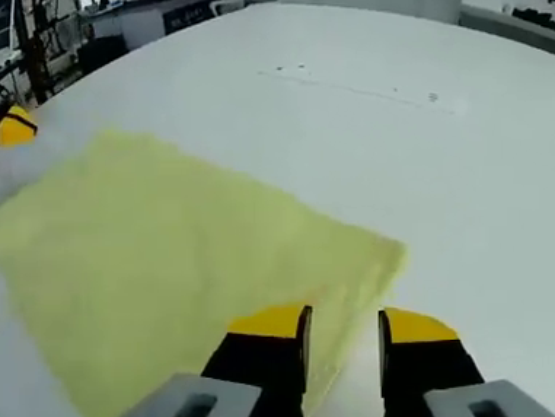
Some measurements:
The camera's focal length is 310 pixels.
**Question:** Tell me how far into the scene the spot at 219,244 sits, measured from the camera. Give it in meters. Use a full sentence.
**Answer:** The spot at 219,244 lies at roughly 0.209 meters from the camera.

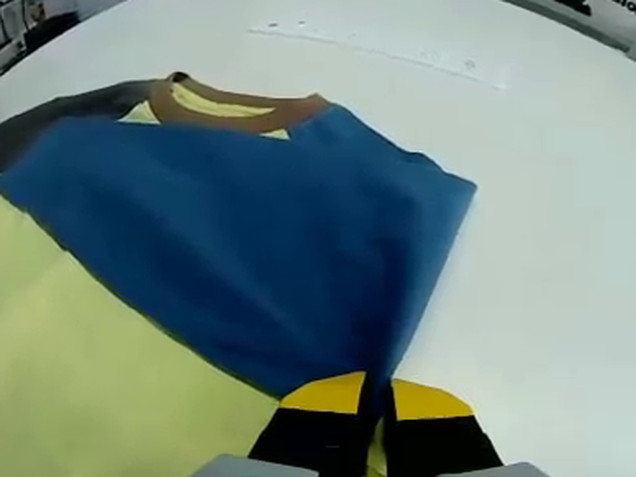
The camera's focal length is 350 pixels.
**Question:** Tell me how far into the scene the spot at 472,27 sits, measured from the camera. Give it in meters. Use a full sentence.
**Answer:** The spot at 472,27 lies at roughly 0.402 meters from the camera.

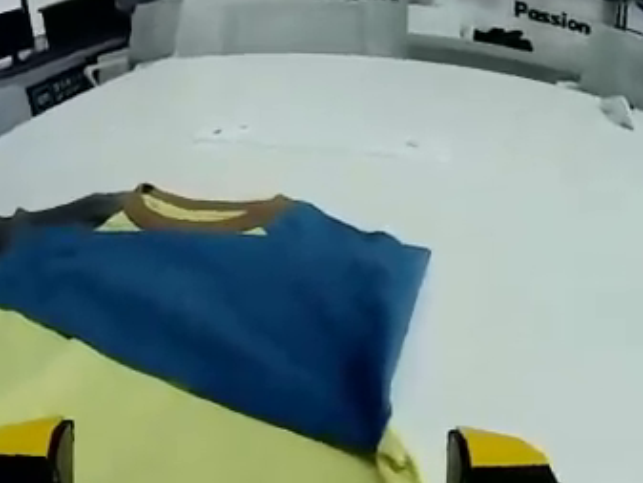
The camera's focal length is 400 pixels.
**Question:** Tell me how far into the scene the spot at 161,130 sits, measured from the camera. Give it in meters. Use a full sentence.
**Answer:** The spot at 161,130 lies at roughly 0.483 meters from the camera.

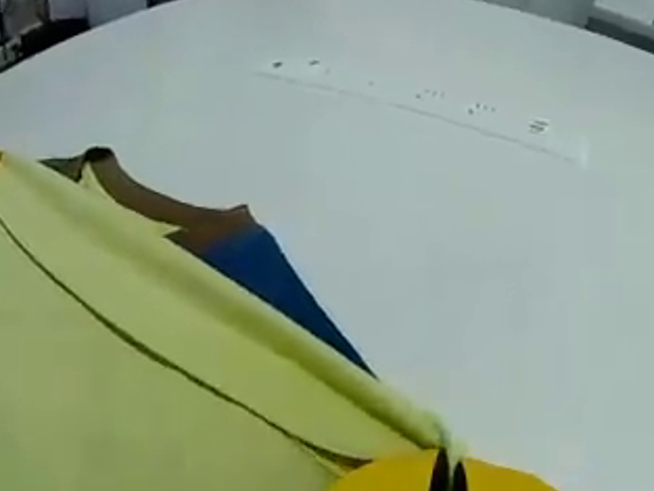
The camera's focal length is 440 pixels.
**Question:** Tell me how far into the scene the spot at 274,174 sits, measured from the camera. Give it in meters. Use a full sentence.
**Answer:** The spot at 274,174 lies at roughly 0.238 meters from the camera.

